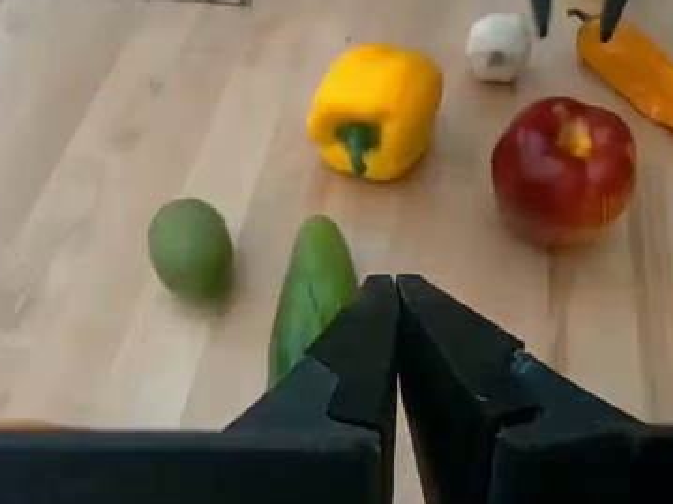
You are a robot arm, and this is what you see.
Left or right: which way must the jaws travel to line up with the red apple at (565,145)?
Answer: right
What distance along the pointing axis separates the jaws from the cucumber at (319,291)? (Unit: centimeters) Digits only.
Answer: 18.2
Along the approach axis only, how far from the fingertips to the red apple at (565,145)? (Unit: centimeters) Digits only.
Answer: 20.4
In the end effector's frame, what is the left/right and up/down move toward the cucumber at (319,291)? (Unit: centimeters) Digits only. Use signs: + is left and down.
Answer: (1.9, 9.2)
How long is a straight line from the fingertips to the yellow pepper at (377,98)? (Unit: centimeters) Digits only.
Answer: 25.2
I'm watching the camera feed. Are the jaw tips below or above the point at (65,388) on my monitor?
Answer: above
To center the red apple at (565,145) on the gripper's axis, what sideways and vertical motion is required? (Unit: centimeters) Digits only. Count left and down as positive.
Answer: (-10.6, 2.0)
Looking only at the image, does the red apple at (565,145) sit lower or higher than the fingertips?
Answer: higher
